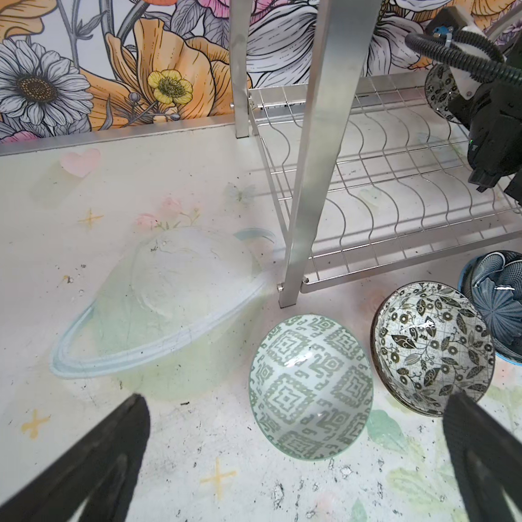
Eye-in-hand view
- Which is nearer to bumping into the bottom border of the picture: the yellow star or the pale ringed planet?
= the yellow star
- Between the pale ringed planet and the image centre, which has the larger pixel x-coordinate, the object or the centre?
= the centre
